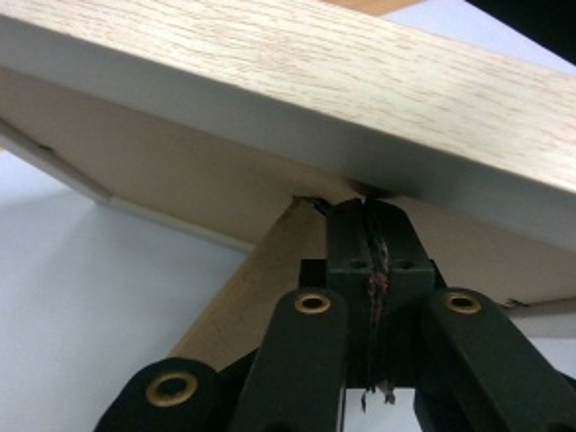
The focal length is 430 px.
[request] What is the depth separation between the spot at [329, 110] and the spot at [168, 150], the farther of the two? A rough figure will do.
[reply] ~91 mm
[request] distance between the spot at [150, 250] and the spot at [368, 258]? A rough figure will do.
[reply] ~202 mm
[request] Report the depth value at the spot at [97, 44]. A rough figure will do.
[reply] ~78 mm
